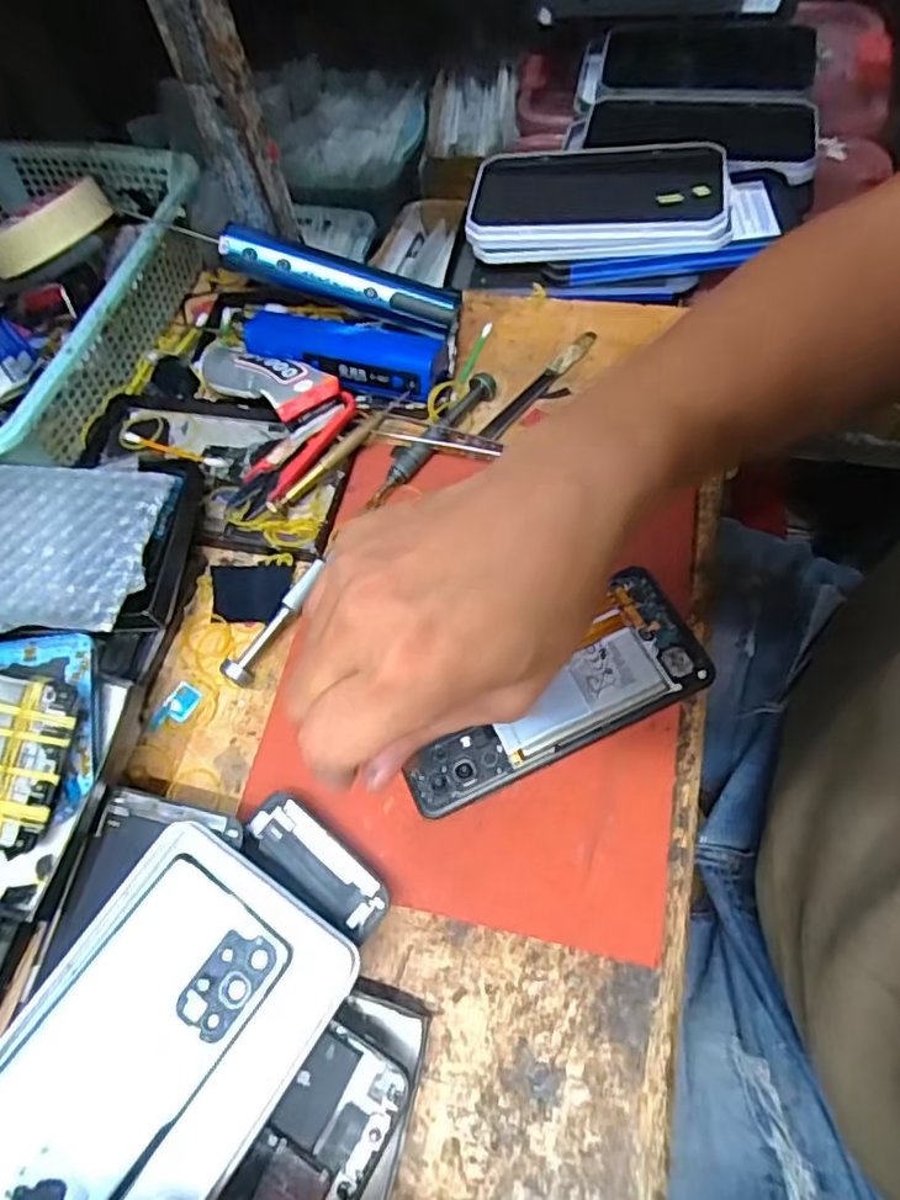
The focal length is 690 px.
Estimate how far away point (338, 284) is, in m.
0.442
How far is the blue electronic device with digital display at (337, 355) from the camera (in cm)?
44.2
